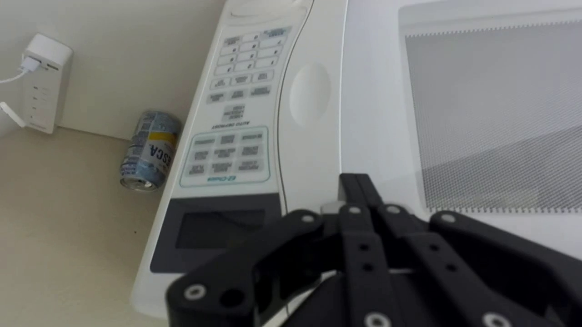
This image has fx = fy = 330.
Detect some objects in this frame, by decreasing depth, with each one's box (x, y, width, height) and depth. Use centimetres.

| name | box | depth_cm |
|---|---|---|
| blue soda can | [120, 111, 61, 81] | 48.5 |
| white power strip | [22, 34, 51, 100] | 46.9 |
| white usb cable | [0, 56, 41, 28] | 41.1 |

